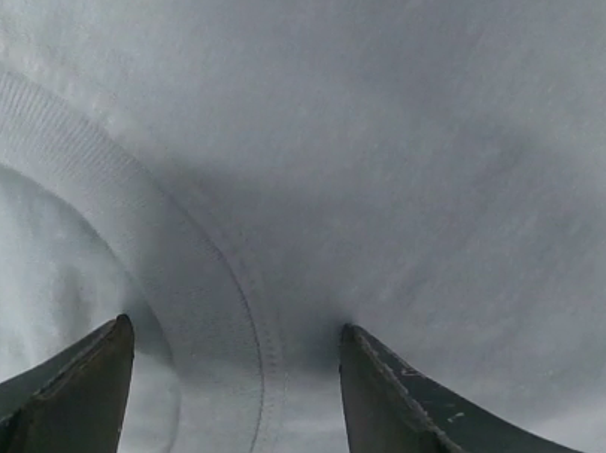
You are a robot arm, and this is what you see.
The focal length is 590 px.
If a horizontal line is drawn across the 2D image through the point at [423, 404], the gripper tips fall above it.
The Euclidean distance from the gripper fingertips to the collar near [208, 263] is 2 centimetres.
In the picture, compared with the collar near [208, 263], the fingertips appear lower.
